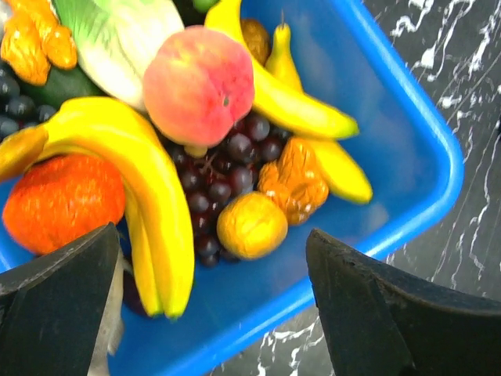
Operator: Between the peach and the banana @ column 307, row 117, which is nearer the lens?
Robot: The peach.
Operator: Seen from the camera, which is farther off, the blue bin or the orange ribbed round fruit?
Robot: The blue bin.
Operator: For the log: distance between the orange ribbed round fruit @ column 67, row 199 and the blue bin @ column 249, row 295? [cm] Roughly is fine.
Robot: Approx. 14 centimetres.
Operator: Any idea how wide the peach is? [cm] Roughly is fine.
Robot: Approx. 7 centimetres.
